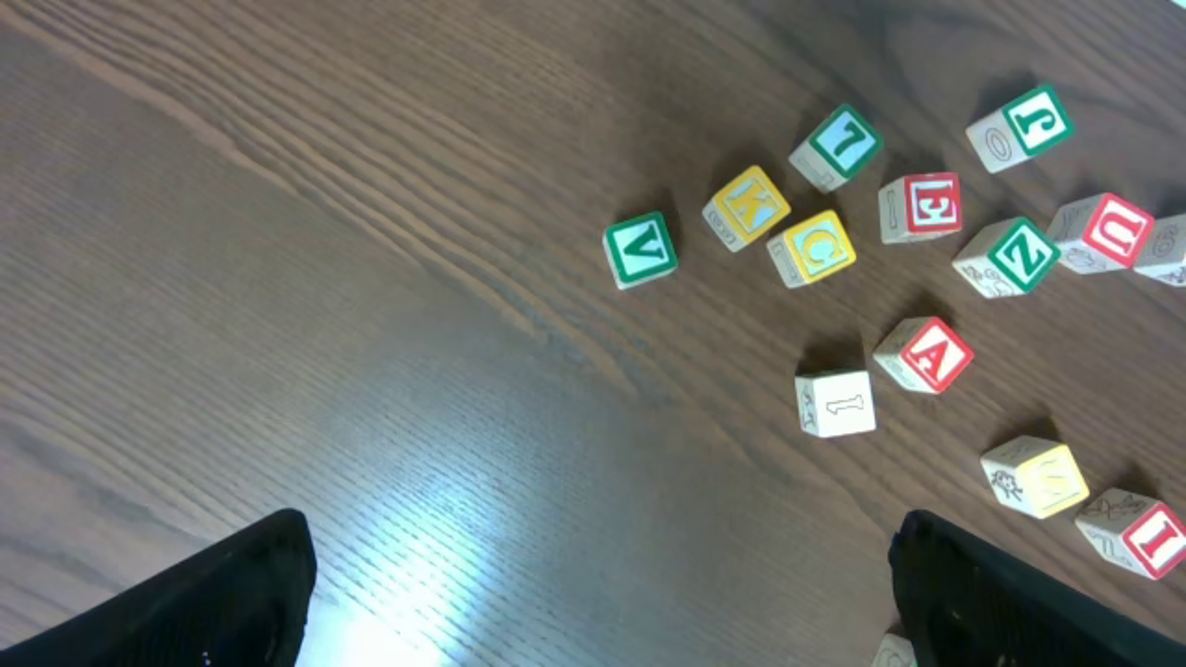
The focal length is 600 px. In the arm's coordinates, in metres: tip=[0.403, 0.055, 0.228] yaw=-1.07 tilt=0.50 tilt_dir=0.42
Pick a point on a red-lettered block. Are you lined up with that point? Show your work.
Red-lettered block: pixel (923, 354)
Spot straight below the gripper: (576, 415)
Gap right in the image ≈ 0.176 m
Gap up in the image ≈ 0.035 m
Image right, in the arm's axes = (cos(yaw), sin(yaw)) = (cos(-1.07), sin(-1.07)) = (0.480, -0.877)
Image up, in the arm's axes = (-sin(yaw), cos(yaw)) = (0.877, 0.480)
Move = gap right × image right + gap up × image up = 0.176 × (0.480, -0.877) + 0.035 × (0.877, 0.480) = (0.115, -0.138) m
Goal = tip + move = (0.403, 0.055) + (0.115, -0.138) = (0.518, -0.083) m
Distance to move = √(0.115² + (-0.138)²) = 0.180 m
Lined up (within 0.02 m)? 0.180 ≥ 0.02, so no
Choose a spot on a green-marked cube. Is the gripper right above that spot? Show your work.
Green-marked cube: pixel (640, 251)
Spot straight below the gripper: (576, 415)
Gap right in the image ≈ 0.030 m
Gap up in the image ≈ 0.085 m
Image right, in the arm's axes = (cos(yaw), sin(yaw)) = (cos(-1.07), sin(-1.07)) = (0.480, -0.877)
Image up, in the arm's axes = (-sin(yaw), cos(yaw)) = (0.877, 0.480)
Move = gap right × image right + gap up × image up = 0.030 × (0.480, -0.877) + 0.085 × (0.877, 0.480) = (0.089, 0.014) m
Goal = tip + move = (0.403, 0.055) + (0.089, 0.014) = (0.492, 0.069) m
Distance to move = √(0.089² + 0.014²) = 0.090 m
Lined up (within 0.02 m)? 0.090 ≥ 0.02, so no
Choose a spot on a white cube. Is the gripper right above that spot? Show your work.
White cube: pixel (834, 391)
Spot straight below the gripper: (576, 415)
Gap right in the image ≈ 0.129 m
Gap up in the image ≈ 0.016 m
Image right, in the arm's axes = (cos(yaw), sin(yaw)) = (cos(-1.07), sin(-1.07)) = (0.480, -0.877)
Image up, in the arm's axes = (-sin(yaw), cos(yaw)) = (0.877, 0.480)
Move = gap right × image right + gap up × image up = 0.129 × (0.480, -0.877) + 0.016 × (0.877, 0.480) = (0.076, -0.105) m
Goal = tip + move = (0.403, 0.055) + (0.076, -0.105) = (0.479, -0.050) m
Distance to move = √(0.076² + (-0.105)²) = 0.130 m
Lined up (within 0.02 m)? 0.130 ≥ 0.02, so no
